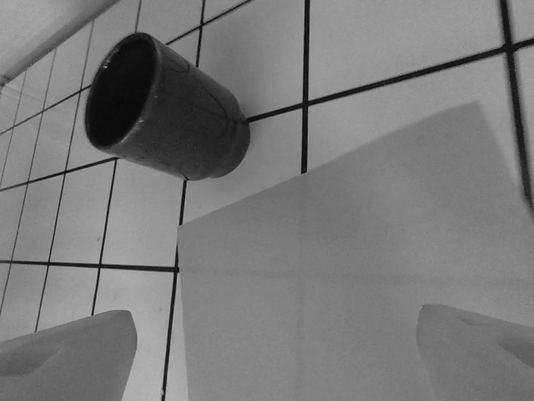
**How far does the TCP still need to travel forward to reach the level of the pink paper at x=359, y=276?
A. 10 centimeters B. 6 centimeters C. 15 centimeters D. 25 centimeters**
B

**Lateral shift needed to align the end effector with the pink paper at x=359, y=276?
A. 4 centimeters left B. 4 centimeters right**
B

